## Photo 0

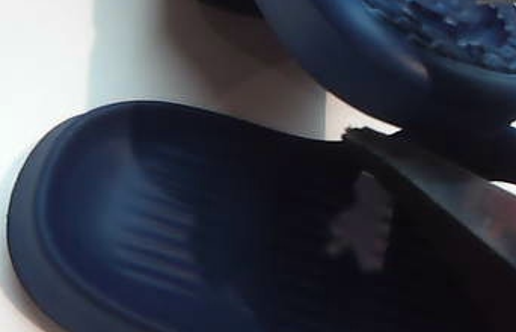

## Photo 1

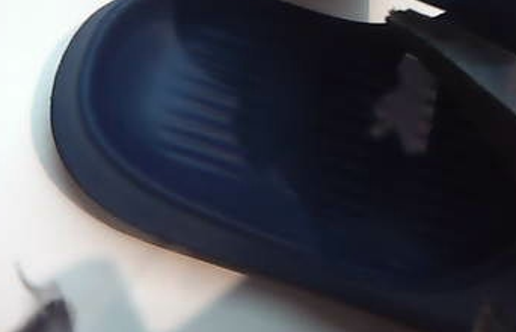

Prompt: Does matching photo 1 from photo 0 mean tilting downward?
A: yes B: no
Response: A: yes

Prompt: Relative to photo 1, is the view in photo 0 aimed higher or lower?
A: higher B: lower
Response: A: higher

